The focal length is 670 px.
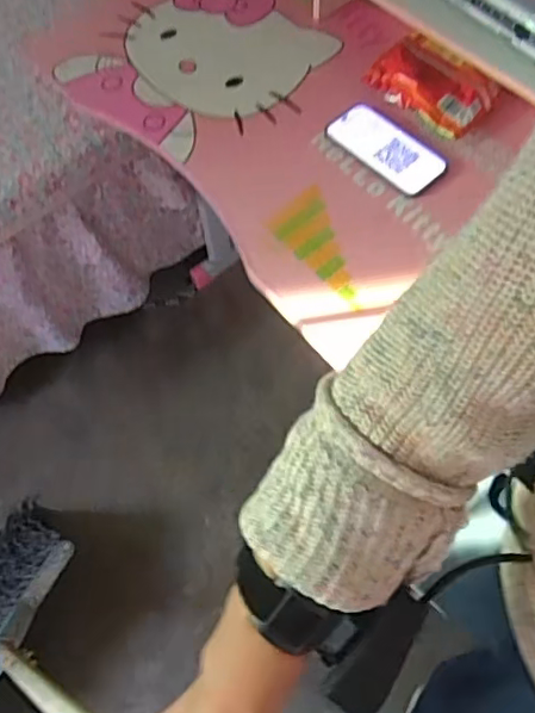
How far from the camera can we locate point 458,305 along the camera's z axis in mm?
261

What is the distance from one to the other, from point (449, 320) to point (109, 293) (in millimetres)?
1176

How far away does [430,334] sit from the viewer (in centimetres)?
27.7

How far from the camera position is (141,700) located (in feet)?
3.661

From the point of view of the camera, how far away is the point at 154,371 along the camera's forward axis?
4.643ft

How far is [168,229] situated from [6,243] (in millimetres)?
349

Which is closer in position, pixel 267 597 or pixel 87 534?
pixel 267 597

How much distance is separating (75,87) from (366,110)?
1.398 feet

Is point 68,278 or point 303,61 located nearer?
point 303,61

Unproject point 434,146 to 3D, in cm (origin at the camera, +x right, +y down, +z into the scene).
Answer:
(21.9, -27.7, 87.6)

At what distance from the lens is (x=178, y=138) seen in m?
0.909

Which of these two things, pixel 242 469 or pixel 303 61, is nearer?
pixel 303 61

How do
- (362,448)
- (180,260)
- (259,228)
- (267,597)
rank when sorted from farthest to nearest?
(180,260) > (259,228) > (267,597) > (362,448)

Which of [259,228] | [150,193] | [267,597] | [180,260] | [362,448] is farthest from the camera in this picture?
[180,260]

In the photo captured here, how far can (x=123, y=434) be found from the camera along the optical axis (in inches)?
53.18

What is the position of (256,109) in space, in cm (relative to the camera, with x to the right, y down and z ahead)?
(-1.5, -34.7, 92.7)

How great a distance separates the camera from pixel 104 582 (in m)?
1.216

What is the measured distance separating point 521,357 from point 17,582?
1.079m

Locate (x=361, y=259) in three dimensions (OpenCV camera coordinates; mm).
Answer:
(113, -117, 800)

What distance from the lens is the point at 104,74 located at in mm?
973

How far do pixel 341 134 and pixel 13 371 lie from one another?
0.847 m

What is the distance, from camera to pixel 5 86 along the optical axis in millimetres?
1158

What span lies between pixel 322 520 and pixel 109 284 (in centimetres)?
110.5
